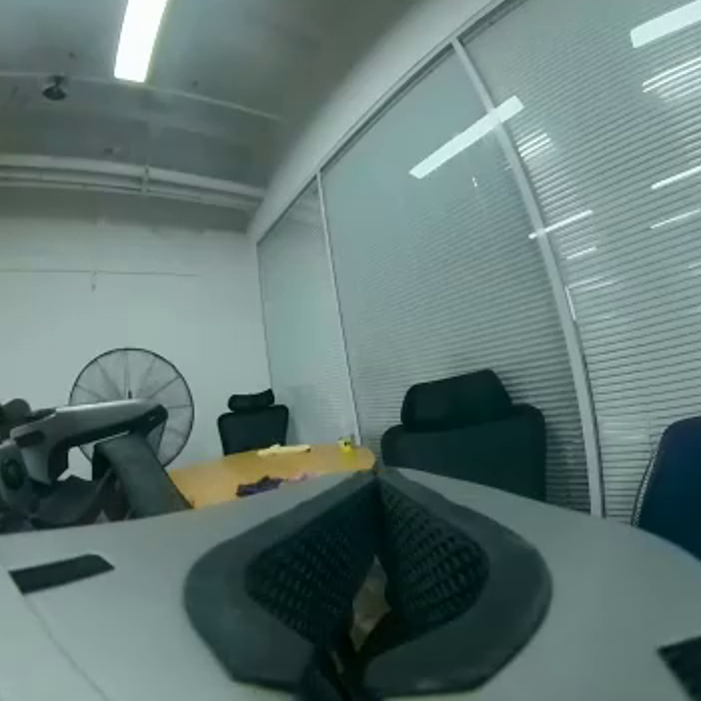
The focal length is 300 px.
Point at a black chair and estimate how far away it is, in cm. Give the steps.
Position in the image: (475, 421)
Edges: (400, 408), (545, 441)
Span in the image = √((545 - 400)² + (441 - 408)²) = 149 px
Actual span ≈ 45.7 cm
Distance = focal length · actual span / span in the image = 300 · 45.7 / 149 = 92.0 cm
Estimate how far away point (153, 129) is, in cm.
198.7
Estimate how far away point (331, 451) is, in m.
1.300
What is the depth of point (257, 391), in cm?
220.6
